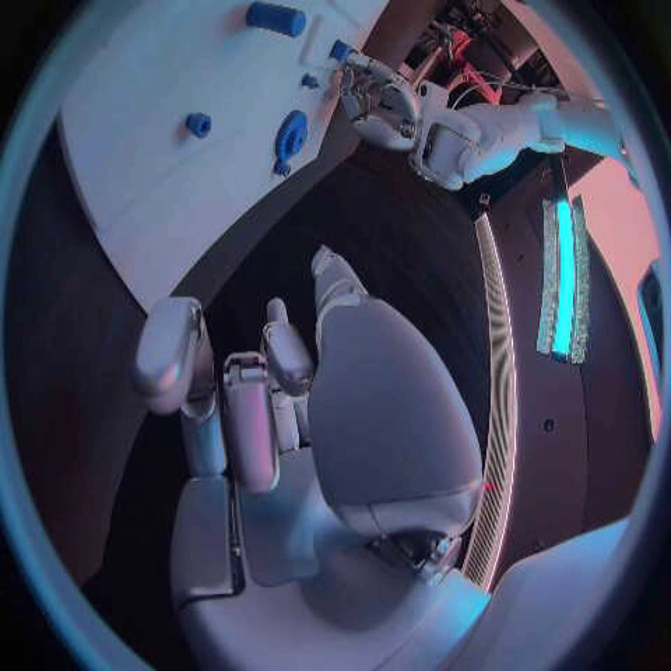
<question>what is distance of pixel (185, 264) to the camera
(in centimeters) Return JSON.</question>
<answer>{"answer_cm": 16.6}</answer>
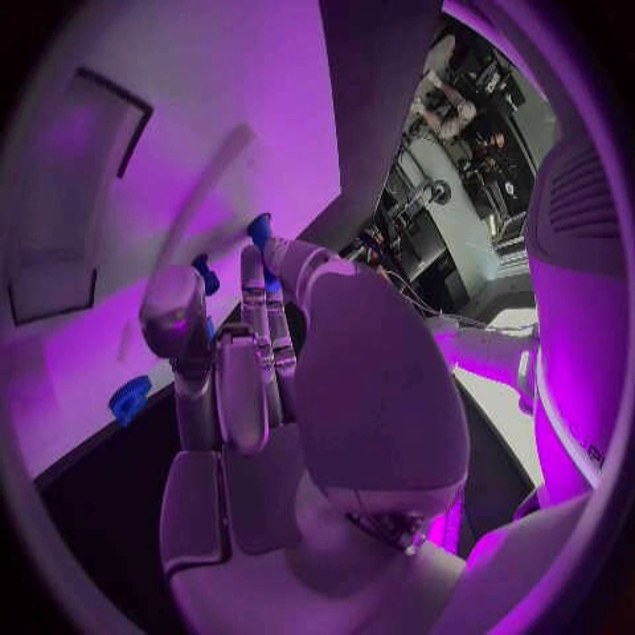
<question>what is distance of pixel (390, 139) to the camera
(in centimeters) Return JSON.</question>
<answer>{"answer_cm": 16.7}</answer>
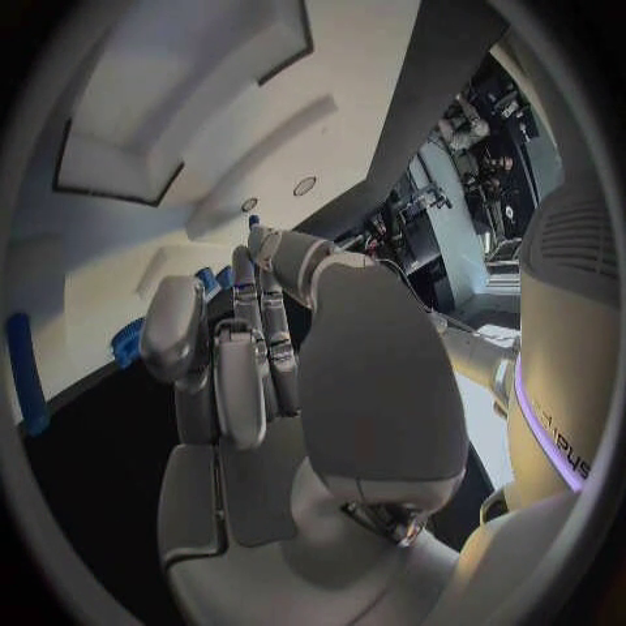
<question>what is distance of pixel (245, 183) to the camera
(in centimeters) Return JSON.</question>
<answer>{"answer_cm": 8.8}</answer>
